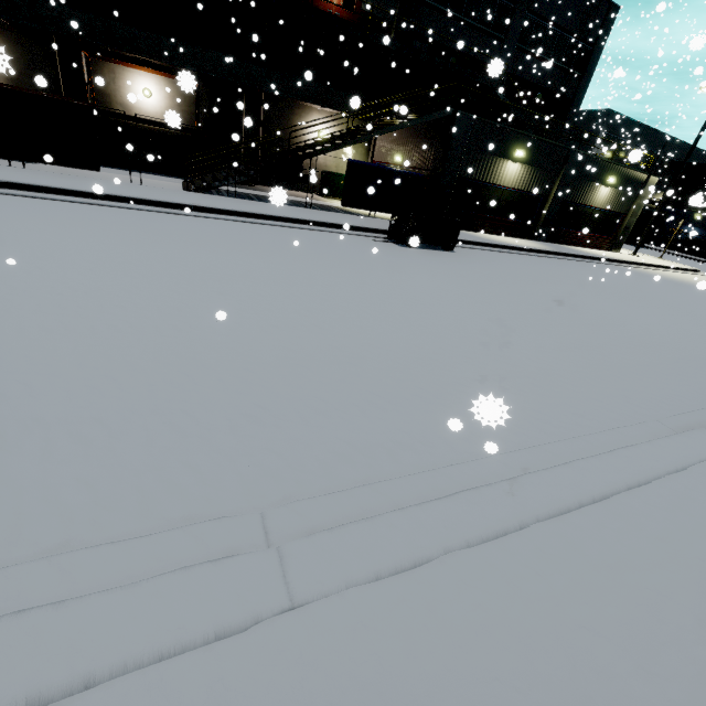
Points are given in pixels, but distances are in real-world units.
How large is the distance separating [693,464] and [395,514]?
3.26 metres

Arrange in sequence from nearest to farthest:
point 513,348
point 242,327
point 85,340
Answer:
point 85,340
point 242,327
point 513,348

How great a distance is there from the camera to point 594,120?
50.0 m

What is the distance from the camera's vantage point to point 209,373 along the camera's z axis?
3.74 meters

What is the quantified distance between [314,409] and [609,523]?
2.54 meters

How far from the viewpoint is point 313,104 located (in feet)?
63.4

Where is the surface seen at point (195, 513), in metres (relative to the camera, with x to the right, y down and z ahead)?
(-1.05, 1.07, 2.35)

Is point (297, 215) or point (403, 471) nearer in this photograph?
point (403, 471)

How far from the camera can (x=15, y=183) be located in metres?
9.00

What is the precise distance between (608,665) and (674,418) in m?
4.19

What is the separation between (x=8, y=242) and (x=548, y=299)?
1180cm

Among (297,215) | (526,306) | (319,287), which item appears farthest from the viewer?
(297,215)

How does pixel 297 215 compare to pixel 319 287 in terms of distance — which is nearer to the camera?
pixel 319 287

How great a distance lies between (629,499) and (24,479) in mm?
4422

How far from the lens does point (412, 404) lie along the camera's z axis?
3.95 m

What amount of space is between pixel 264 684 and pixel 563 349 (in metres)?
6.66

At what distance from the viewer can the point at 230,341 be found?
442 centimetres

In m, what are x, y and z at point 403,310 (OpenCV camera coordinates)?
(0.94, -0.80, 6.61)

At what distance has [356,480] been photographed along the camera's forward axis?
2.84 metres

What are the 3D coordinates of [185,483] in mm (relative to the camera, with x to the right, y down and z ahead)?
(-1190, 931, 2514)

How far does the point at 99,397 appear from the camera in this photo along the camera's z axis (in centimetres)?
312

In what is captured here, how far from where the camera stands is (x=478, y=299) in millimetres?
8297

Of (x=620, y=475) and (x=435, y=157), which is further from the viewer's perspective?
(x=435, y=157)
